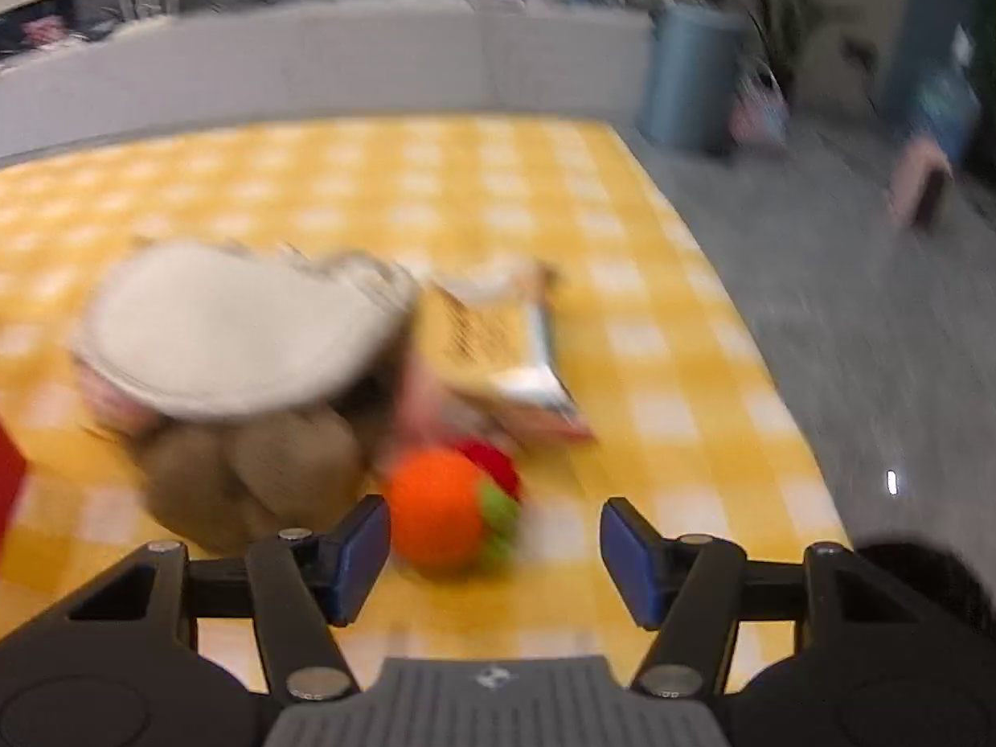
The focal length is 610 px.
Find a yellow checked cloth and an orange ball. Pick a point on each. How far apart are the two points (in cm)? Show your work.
Yellow checked cloth: at (660, 363), depth ≈ 30.2 cm
Orange ball: at (432, 493), depth ≈ 20.0 cm
Difference in the image plane ≈ 11.5 cm
Depth difference = 30.2 - 20.0 = 10.2 cm
Distance = sqrt(difference in the image plane^2 + depth difference^2) = sqrt(11.5^2 + 10.2^2) = 15.4 cm
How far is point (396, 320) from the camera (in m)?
0.24
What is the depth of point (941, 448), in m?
0.81
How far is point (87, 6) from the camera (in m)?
1.38
